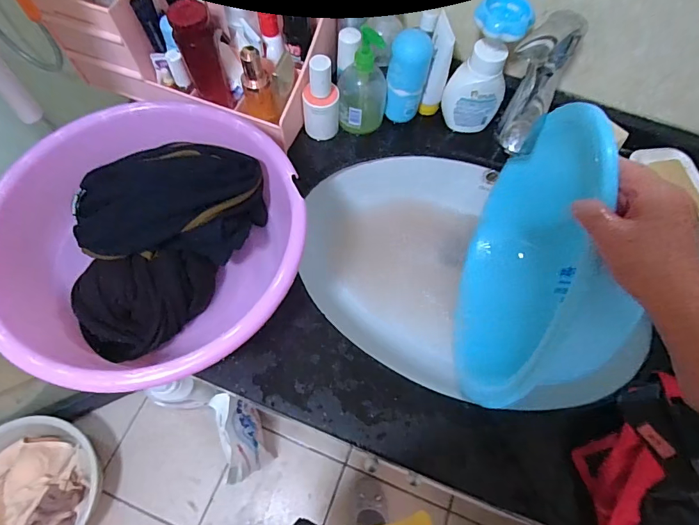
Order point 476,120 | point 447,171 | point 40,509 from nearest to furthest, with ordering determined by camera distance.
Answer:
point 476,120
point 447,171
point 40,509

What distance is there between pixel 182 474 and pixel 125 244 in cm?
92.0

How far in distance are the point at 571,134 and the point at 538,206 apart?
0.098 m

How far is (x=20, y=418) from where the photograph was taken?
109.6 cm

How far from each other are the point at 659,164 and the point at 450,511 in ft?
3.052

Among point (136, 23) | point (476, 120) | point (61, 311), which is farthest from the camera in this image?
point (476, 120)

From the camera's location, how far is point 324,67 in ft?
1.756

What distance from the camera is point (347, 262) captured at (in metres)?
0.674

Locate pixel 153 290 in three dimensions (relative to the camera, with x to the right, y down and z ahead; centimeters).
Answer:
(-21.1, 3.0, 45.9)

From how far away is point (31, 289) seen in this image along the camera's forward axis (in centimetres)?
46.0

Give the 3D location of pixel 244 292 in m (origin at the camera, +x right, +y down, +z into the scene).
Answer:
(-0.132, 0.038, 0.533)

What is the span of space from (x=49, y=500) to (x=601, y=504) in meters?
1.212

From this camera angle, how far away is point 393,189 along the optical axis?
708 mm

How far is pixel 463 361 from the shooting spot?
57.0 cm

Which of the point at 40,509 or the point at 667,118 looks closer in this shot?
the point at 667,118

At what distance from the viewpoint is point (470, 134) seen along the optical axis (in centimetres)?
65.2

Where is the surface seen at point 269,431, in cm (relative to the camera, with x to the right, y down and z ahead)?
(-21.7, 45.9, 115.6)

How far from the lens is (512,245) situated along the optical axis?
0.579m

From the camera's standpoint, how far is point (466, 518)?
106.1cm

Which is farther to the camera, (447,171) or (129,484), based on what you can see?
(129,484)

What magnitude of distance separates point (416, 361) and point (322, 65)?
0.405 metres

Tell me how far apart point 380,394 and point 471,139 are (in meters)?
0.404

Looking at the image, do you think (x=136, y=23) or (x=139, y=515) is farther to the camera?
(x=139, y=515)
